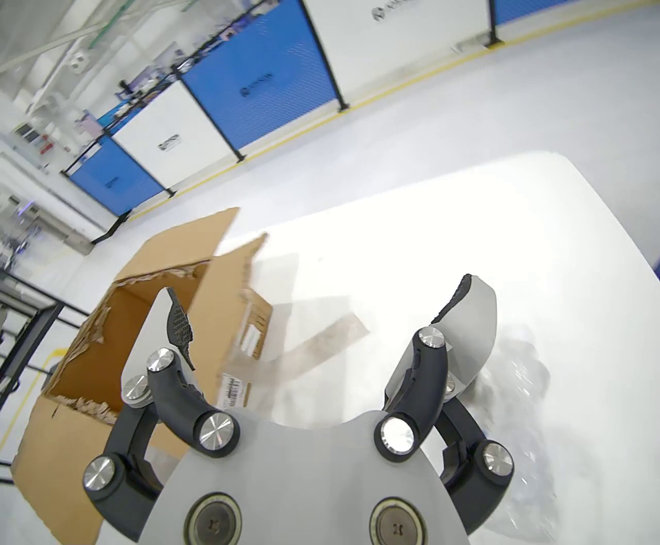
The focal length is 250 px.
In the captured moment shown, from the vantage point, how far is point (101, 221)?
3894 millimetres

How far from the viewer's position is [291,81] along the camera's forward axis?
239.6 cm

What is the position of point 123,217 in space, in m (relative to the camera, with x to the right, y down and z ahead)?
(-3.089, -0.850, 4.127)

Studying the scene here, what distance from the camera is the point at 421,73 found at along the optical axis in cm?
215.2

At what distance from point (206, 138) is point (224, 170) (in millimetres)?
415

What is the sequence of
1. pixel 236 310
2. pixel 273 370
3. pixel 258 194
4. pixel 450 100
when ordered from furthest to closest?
pixel 258 194, pixel 450 100, pixel 273 370, pixel 236 310

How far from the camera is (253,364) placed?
41.7cm

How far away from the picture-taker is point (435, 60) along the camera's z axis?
2074mm

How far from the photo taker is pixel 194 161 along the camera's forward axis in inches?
129.49

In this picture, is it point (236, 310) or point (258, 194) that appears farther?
point (258, 194)

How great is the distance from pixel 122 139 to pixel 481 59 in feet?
13.38

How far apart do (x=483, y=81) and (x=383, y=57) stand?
94.5cm

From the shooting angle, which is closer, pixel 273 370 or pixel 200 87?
pixel 273 370

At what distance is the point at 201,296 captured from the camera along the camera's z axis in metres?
0.34

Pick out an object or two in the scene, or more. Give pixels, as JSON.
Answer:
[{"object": "crumpled clear film", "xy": [522, 372]}]

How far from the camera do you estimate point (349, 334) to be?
0.38 metres

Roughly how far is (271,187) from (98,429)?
7.338 feet

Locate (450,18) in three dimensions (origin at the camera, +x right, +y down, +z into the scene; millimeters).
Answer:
(1197, -2067, 1813)
